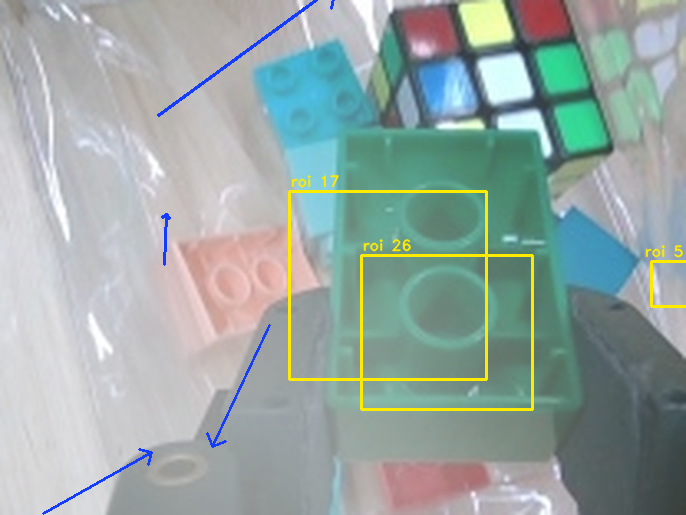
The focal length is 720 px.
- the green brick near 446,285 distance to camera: 8.6 centimetres
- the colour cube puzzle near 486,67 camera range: 20.9 centimetres
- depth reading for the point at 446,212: 9.3 centimetres
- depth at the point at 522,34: 21.4 centimetres
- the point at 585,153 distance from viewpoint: 20.8 centimetres
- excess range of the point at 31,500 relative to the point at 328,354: 13.2 centimetres
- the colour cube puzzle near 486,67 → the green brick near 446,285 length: 13.9 centimetres
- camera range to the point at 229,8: 26.7 centimetres
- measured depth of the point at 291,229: 23.6 centimetres
